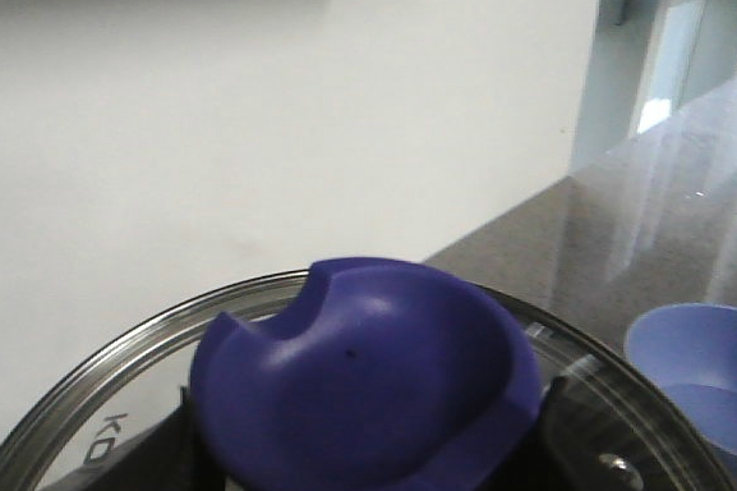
Lining up with the blue knob @ <364, 388> — what's the left/right and up/down move for the gripper? Tell me briefly. Answer: Jog 0.1 cm right and 0.4 cm up.
